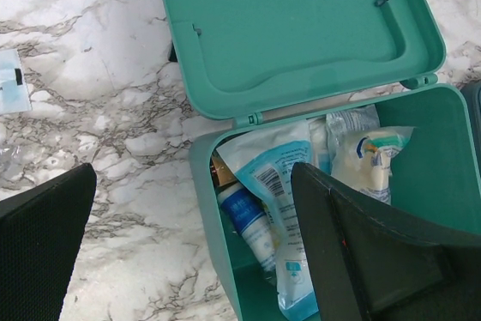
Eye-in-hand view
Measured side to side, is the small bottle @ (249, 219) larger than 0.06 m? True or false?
False
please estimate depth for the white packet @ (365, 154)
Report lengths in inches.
Roughly 10.9 in
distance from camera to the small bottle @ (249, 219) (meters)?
Roughly 0.311 m
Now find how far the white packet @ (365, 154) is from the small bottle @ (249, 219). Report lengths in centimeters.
Roughly 11.6 cm
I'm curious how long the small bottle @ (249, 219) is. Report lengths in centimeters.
Roughly 7.4 cm
